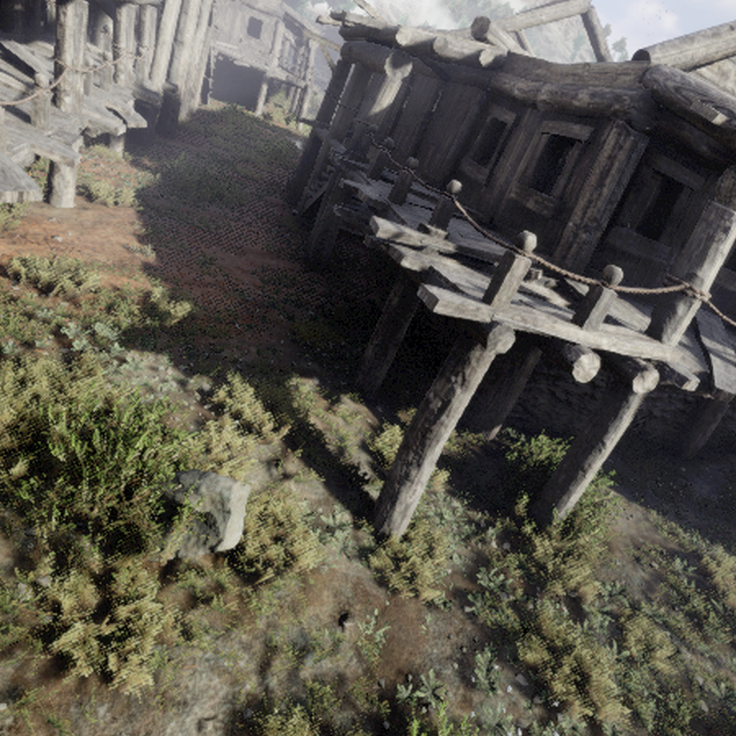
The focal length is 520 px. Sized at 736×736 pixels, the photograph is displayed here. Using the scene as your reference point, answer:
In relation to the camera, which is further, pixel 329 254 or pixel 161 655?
pixel 329 254

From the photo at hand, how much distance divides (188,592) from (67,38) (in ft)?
28.6

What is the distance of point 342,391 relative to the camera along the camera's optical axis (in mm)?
7706

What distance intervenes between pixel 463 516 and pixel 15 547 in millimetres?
4803

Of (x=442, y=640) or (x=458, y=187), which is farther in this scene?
(x=458, y=187)

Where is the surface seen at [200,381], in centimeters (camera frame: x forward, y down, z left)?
(662, 14, 205)

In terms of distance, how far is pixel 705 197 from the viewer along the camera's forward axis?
312 inches

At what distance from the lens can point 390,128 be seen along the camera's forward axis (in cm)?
1514

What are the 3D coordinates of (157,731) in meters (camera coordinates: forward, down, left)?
(4.03, 2.52, 1.46)

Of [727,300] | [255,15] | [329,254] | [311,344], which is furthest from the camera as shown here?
[255,15]

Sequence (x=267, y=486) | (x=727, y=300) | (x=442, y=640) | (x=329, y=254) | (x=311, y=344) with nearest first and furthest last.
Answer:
1. (x=442, y=640)
2. (x=267, y=486)
3. (x=311, y=344)
4. (x=727, y=300)
5. (x=329, y=254)

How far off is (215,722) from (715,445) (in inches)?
447

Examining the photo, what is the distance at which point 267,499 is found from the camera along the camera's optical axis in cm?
571

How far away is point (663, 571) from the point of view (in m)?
7.34

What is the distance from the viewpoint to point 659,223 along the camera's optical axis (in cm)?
795

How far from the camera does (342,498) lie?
6436mm

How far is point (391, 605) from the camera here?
220 inches

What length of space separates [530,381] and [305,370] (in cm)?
377

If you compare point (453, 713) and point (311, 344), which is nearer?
point (453, 713)

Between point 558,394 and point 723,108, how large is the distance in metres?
4.94

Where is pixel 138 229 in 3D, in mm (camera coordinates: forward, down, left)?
(9910, -2647, 4318)

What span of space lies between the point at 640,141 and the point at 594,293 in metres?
3.04

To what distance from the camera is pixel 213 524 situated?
4.78 meters
